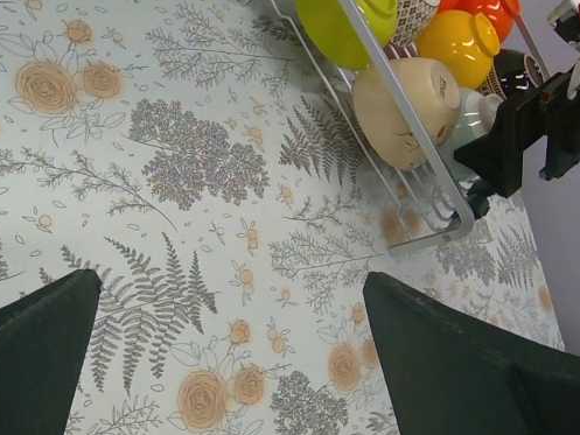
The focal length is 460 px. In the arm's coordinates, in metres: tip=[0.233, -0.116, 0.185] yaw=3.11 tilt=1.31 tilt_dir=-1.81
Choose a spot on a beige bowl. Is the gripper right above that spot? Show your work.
Beige bowl: pixel (428, 83)
Spot straight below the gripper: (68, 334)
Offset right in the picture ≈ 0.249 m
Offset up in the picture ≈ 0.225 m
Picture right, in the arm's axes = (cos(yaw), sin(yaw)) = (cos(3.11), sin(3.11)) = (-1.000, 0.032)
Picture up, in the arm's axes = (-sin(yaw), cos(yaw)) = (-0.032, -1.000)
Move = offset right · picture right + offset up · picture up = 0.249 · (-1.000, 0.032) + 0.225 · (-0.032, -1.000) = (-0.256, -0.217) m
Target = tip + move = (0.233, -0.116) + (-0.256, -0.217) = (-0.023, -0.333) m
Length of the move = √((-0.256)² + (-0.217)²) = 0.336 m
Lined up (within 0.02 m)? 0.336 ≥ 0.02, so no
